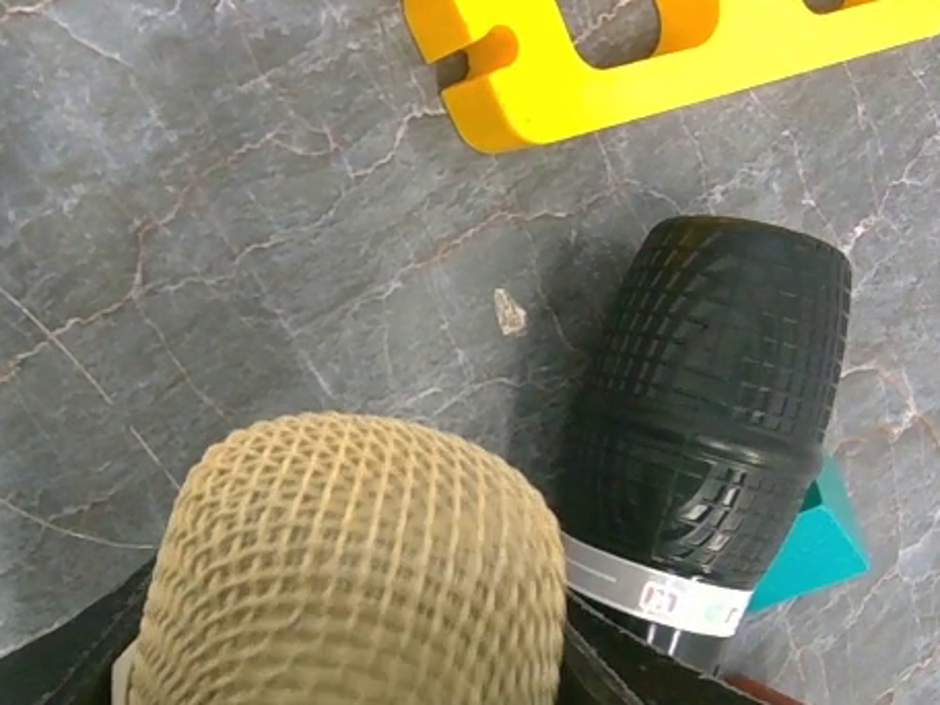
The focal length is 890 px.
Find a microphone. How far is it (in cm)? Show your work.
Location: (701, 409)
Edge pixels: (583, 383), (814, 476)
Apparent size = √((814 - 583)² + (476 - 383)²) = 249 px
Real size ≈ 4.3 cm
Depth = focal length × real size / apparent size = 890 × 4.3 / 249 = 15.4 cm
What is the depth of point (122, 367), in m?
0.145
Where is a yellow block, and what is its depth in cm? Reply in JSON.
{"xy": [743, 34], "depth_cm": 16.4}
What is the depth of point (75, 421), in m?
0.143
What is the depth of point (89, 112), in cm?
13.5
